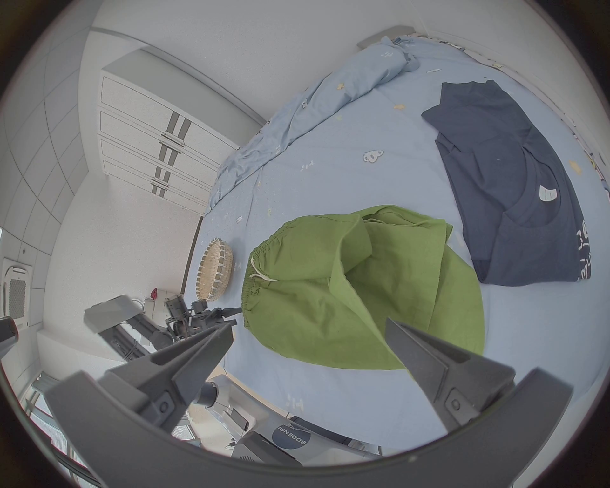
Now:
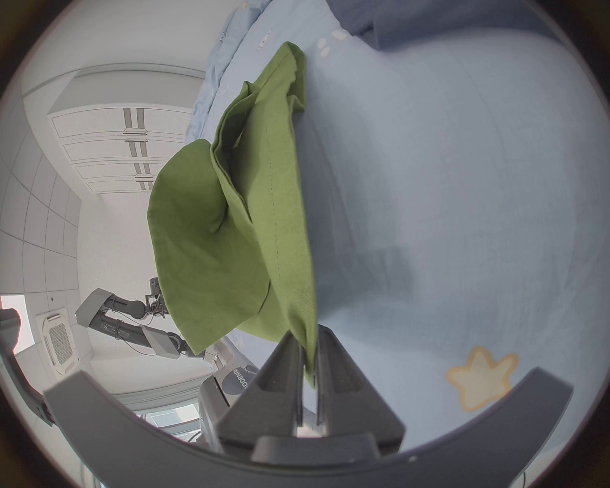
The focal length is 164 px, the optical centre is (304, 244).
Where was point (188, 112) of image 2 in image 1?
[232, 146]
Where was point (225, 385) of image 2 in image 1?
[278, 441]
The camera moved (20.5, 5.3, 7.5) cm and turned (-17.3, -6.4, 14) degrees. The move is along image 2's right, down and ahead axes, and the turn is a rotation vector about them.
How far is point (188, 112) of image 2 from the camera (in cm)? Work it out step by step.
In image 1: (232, 146)
Lens distortion: too large to triangulate
Depth ≈ 94.6 cm
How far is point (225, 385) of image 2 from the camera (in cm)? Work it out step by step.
In image 1: (278, 441)
Lens distortion: too large to triangulate
Depth ≈ 22.1 cm
